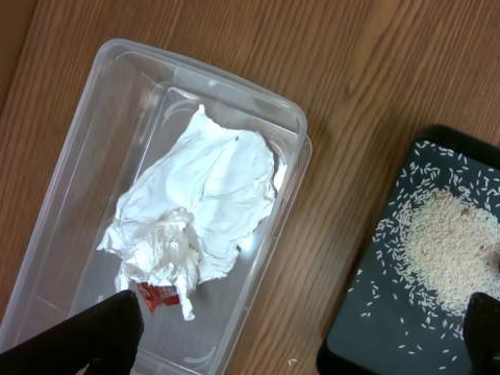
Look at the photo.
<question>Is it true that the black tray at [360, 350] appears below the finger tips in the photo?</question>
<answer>yes</answer>
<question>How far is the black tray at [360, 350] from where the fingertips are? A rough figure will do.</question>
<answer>12 inches</answer>
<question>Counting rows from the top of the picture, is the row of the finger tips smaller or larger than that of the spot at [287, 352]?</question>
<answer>smaller</answer>
